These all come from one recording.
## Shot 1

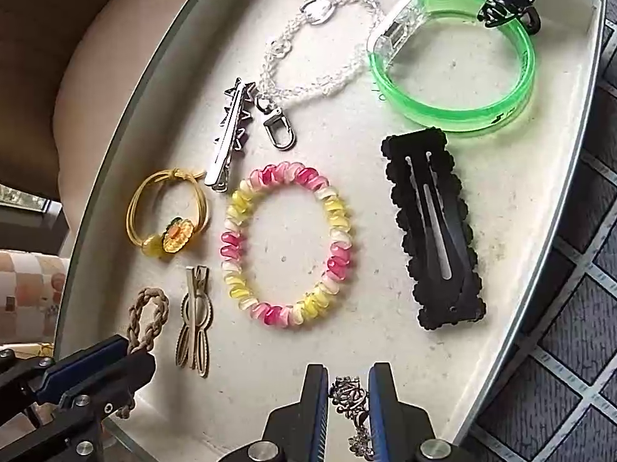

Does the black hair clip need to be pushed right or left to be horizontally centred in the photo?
left
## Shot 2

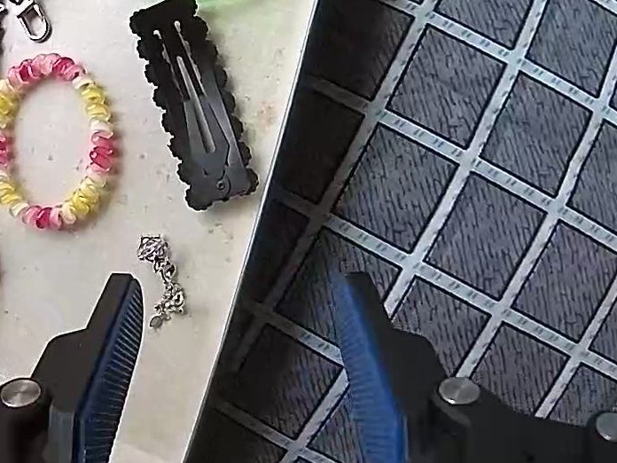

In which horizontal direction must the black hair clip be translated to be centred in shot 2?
right
